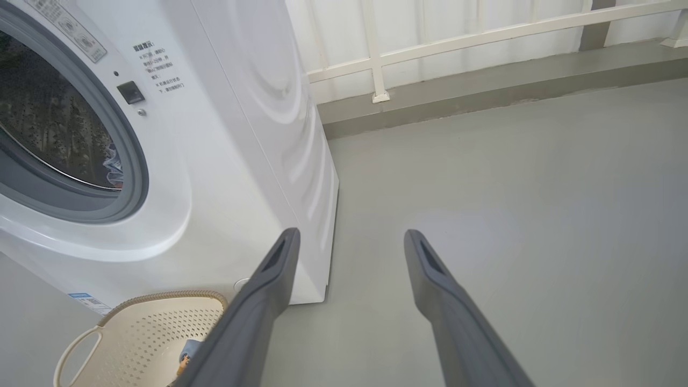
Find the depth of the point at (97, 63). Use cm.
25.2
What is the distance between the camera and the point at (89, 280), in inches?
19.3
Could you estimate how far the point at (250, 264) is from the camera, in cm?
41.7
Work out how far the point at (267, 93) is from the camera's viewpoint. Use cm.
37.4
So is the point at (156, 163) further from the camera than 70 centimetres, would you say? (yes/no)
no
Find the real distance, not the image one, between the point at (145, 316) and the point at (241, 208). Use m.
0.352
